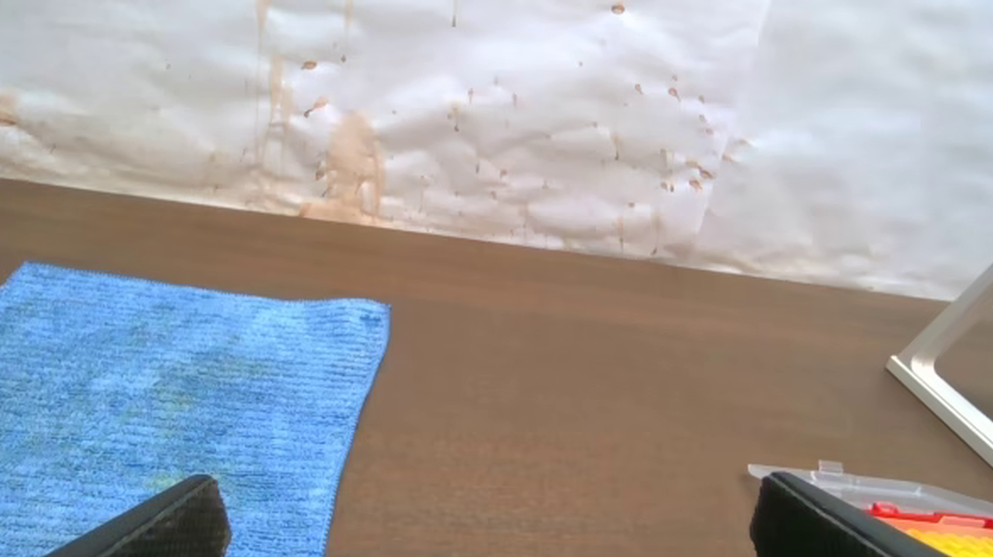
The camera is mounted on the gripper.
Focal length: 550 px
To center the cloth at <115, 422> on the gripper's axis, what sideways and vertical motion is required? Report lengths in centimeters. Left by 22.1 cm, down by 12.7 cm
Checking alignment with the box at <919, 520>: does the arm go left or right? Right
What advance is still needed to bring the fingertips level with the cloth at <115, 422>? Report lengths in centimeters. Approximately 16.7 cm
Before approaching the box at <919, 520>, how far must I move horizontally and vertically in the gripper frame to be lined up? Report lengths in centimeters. Right by 20.5 cm, down by 13.5 cm
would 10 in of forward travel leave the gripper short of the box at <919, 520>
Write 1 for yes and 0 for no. 0
